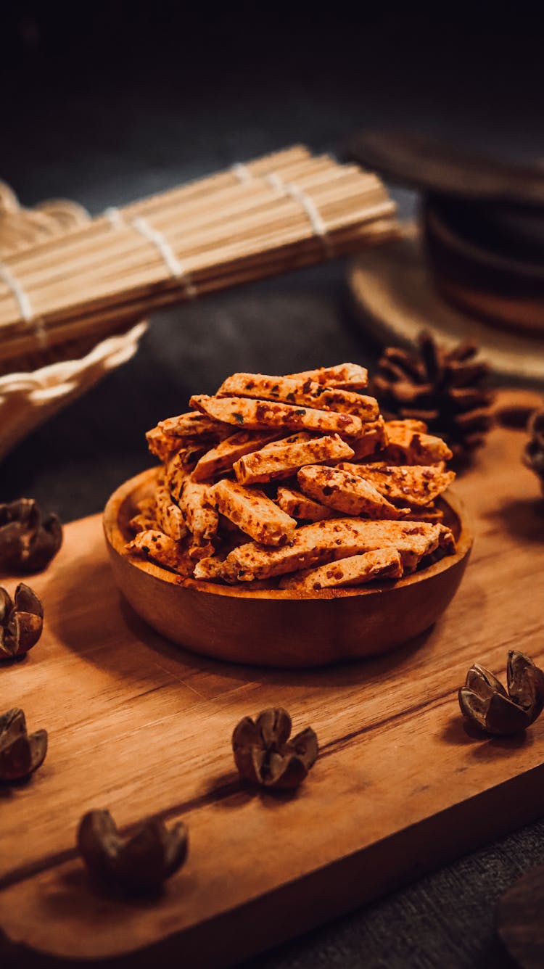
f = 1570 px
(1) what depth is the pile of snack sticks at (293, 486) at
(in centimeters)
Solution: 55.0 cm.
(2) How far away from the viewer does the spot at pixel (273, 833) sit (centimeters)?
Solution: Depth: 49.3 cm.
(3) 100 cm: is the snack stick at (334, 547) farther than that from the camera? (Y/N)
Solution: N
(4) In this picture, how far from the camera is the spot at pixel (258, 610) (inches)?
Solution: Somewhere near 20.9 in.
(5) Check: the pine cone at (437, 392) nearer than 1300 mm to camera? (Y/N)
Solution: Y
